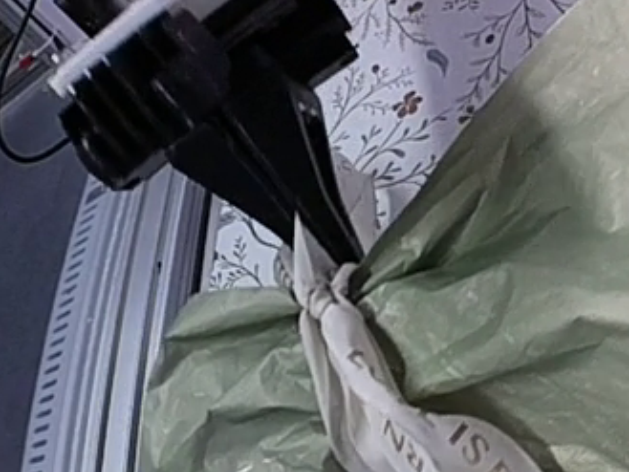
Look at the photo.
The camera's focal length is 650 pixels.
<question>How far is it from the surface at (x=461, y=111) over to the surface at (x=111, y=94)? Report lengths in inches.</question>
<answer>approx. 9.7 inches</answer>
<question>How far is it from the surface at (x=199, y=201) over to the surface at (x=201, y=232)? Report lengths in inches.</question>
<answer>approx. 1.2 inches</answer>
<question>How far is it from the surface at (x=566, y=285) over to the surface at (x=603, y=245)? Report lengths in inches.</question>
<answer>approx. 0.6 inches</answer>
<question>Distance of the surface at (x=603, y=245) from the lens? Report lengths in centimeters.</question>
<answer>approx. 15.3 centimeters</answer>
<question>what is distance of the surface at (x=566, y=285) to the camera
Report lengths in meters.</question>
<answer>approx. 0.153 meters</answer>
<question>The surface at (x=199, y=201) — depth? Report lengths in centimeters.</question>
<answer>approx. 44.0 centimeters</answer>
